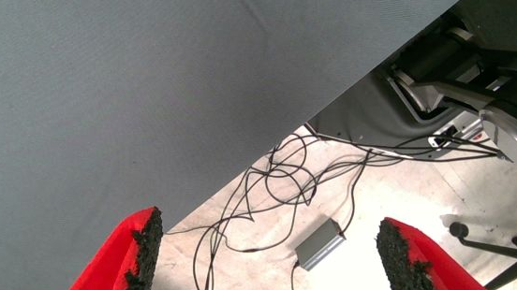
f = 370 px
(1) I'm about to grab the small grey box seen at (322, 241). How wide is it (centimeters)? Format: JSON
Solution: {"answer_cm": 9}
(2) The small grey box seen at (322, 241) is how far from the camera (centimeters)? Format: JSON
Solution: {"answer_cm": 143}
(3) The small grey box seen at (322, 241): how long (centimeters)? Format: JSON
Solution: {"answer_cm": 22}
